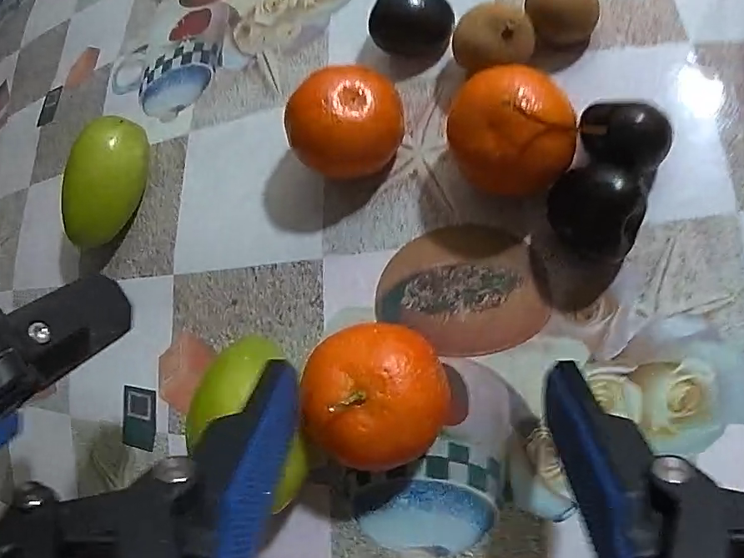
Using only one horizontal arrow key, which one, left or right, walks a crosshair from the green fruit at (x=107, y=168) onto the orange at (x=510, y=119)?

Right.

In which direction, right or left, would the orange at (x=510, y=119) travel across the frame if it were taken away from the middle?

Right.

